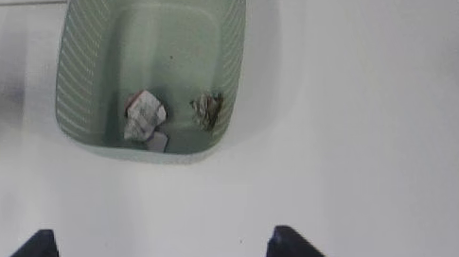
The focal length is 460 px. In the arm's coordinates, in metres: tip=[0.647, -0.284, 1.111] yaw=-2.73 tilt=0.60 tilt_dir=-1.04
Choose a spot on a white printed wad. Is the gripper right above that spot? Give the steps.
White printed wad: at (145, 117)
Where the gripper would land: (179, 226)
Error right in the picture ≈ -0.031 m
Error up in the picture ≈ 0.103 m
Picture right, in the arm's axes = (cos(yaw), sin(yaw)) = (cos(-2.73), sin(-2.73)) = (-0.916, -0.400)
Picture up, in the arm's axes = (-sin(yaw), cos(yaw)) = (0.400, -0.916)
Move = error right × picture right + error up × picture up = -0.031 × (-0.916, -0.400) + 0.103 × (0.400, -0.916) = (0.070, -0.082) m
Goal = tip + move = (0.647, -0.284) + (0.070, -0.082) = (0.717, -0.366) m
Length of the move = √(0.070² + (-0.082)²) = 0.108 m
Lined up (within 0.02 m)? 0.108 ≥ 0.02, so no
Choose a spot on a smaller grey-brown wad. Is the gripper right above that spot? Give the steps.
Smaller grey-brown wad: at (207, 110)
Where the gripper would land: (179, 226)
Error right in the picture ≈ 0.030 m
Error up in the picture ≈ 0.114 m
Picture right, in the arm's axes = (cos(yaw), sin(yaw)) = (cos(-2.73), sin(-2.73)) = (-0.916, -0.400)
Picture up, in the arm's axes = (-sin(yaw), cos(yaw)) = (0.400, -0.916)
Move = error right × picture right + error up × picture up = 0.030 × (-0.916, -0.400) + 0.114 × (0.400, -0.916) = (0.018, -0.116) m
Goal = tip + move = (0.647, -0.284) + (0.018, -0.116) = (0.665, -0.400) m
Length of the move = √(0.018² + (-0.116)²) = 0.117 m
Lined up (within 0.02 m)? 0.117 ≥ 0.02, so no
